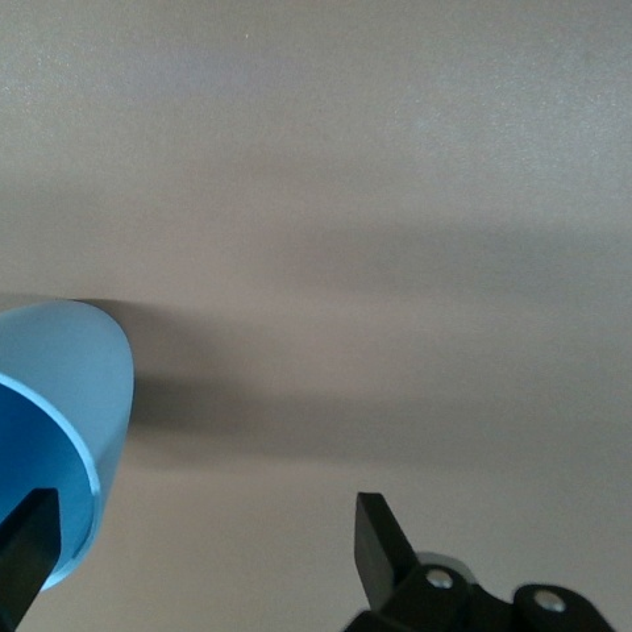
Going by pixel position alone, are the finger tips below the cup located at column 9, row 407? yes
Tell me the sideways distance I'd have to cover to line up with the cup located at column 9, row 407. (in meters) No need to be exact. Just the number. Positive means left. +0.09
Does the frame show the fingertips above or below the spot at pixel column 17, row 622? above
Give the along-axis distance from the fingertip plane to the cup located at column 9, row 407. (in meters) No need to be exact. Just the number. 0.06
